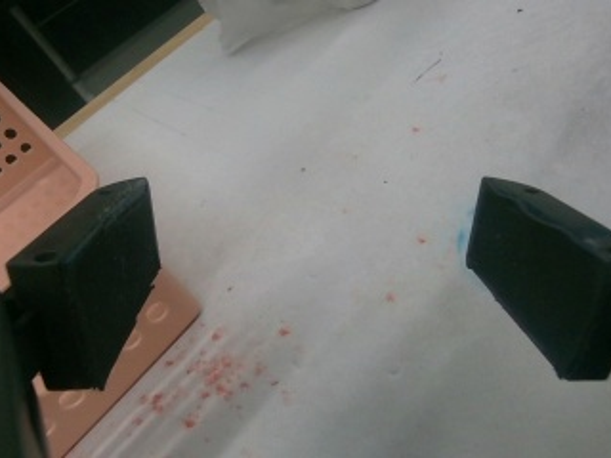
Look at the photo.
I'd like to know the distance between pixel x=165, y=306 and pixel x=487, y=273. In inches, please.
Around 5.0 in.
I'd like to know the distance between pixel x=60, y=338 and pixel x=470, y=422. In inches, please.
Around 4.6 in.
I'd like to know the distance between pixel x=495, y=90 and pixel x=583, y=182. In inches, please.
Around 2.9 in.
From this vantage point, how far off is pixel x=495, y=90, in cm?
Around 21.5 cm.
